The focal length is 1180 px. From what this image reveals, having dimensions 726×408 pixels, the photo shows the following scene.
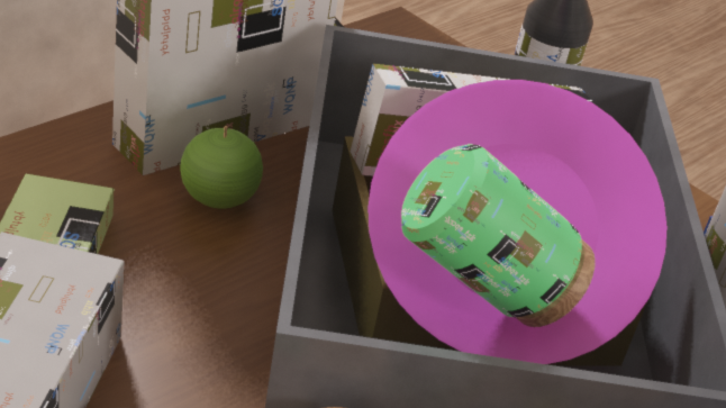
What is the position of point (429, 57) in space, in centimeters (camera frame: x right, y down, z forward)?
(5.9, -12.9, 104.5)

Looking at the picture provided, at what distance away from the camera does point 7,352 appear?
731 mm

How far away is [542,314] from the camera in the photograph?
783 mm

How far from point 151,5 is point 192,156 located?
0.128 metres

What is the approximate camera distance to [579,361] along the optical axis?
0.907 metres

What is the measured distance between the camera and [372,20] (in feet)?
4.315

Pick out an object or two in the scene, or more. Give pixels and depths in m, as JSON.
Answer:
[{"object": "jar", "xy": [498, 236], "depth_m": 0.743}, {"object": "box", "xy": [9, 370], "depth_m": 0.719}, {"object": "plate", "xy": [559, 170], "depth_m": 0.872}]

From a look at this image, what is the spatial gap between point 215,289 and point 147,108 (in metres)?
0.171

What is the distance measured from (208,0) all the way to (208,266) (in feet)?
0.708

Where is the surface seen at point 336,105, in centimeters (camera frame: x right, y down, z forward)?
(-2.4, -9.0, 107.9)

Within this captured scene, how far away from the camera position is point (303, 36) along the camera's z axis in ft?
3.452

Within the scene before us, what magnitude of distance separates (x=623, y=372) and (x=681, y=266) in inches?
3.75

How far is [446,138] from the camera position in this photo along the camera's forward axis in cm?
86.7

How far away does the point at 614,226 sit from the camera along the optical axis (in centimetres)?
85.6

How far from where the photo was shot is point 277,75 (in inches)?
41.66
